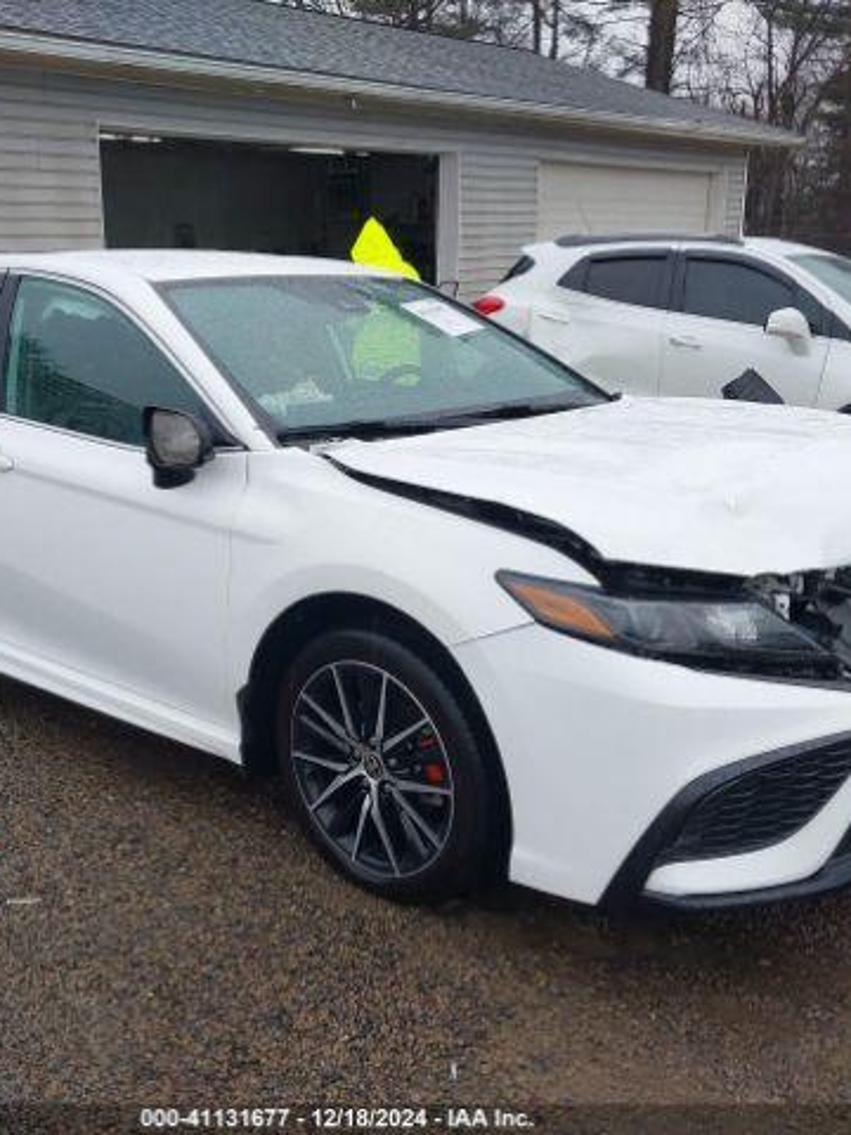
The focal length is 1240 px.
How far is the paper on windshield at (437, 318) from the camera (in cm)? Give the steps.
Edge pixels: (402, 305), (483, 327)
Physical span ≈ 28.7 cm
Apparent span = √((483 - 402)² + (327 - 305)²) = 84 px
Distance = focal length × physical span / apparent span = 1240 × 28.7 / 84 = 423.7 cm
